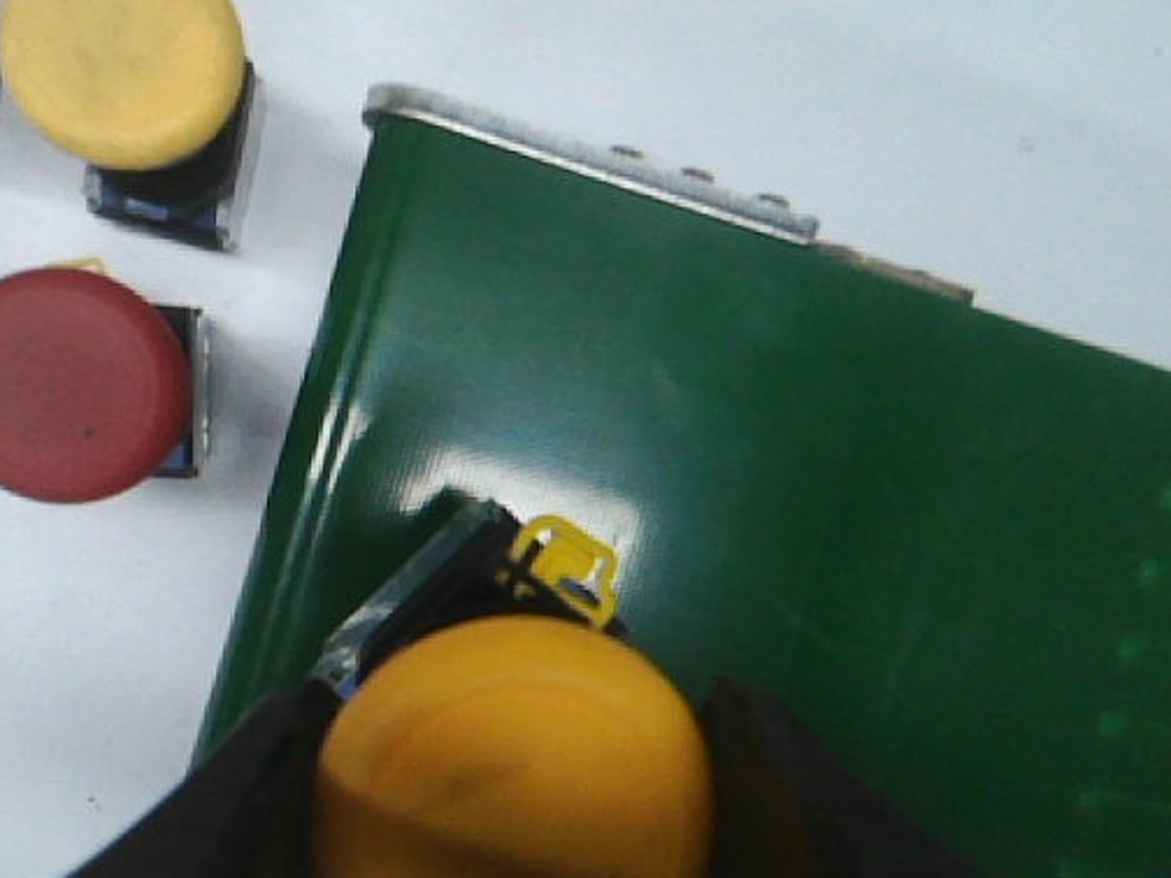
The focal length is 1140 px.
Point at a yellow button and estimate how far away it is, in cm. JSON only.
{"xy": [128, 82], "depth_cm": 18.2}
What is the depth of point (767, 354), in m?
0.202
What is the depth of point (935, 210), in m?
0.279
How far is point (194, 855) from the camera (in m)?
0.085
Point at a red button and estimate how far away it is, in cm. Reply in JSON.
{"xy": [61, 372], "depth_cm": 18.0}
